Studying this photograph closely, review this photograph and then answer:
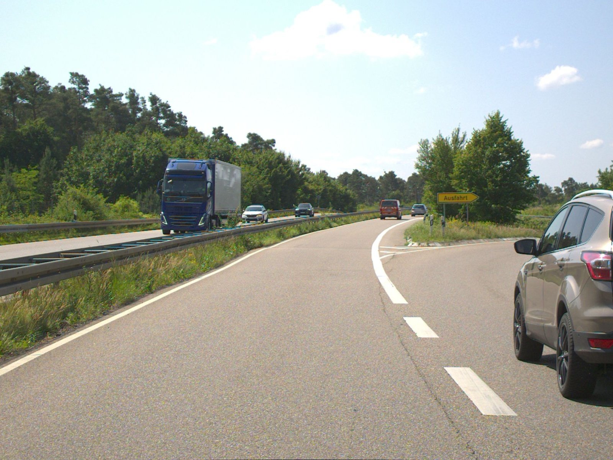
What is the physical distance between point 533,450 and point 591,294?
2.04 metres

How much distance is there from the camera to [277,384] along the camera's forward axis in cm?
1140

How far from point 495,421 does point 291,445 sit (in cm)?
185

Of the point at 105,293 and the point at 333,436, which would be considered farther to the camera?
the point at 105,293

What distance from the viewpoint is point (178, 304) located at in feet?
67.0

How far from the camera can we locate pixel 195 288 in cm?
2470

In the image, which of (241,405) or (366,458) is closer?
(366,458)

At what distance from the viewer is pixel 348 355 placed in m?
13.8

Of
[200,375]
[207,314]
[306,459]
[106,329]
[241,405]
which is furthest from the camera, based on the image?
[207,314]

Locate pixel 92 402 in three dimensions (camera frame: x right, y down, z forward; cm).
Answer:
(-171, 136, 1046)

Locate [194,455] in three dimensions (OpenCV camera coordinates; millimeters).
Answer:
(-705, 1407, 8238)

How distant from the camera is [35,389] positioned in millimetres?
11114

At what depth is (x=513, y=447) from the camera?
860 cm

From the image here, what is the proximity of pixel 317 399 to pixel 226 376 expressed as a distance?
155 cm

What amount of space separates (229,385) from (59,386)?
4.83ft

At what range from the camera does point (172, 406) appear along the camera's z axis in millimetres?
10203

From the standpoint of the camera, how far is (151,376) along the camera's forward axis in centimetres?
1195

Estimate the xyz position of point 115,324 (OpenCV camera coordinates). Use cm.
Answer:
(-250, 123, 1717)

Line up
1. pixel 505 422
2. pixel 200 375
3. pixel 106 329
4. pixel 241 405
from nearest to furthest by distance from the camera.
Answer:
pixel 505 422
pixel 241 405
pixel 200 375
pixel 106 329

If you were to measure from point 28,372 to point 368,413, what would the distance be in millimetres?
3804

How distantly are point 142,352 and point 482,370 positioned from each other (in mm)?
3729

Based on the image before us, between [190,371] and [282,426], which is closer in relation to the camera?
[282,426]

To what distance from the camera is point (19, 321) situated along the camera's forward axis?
553 inches
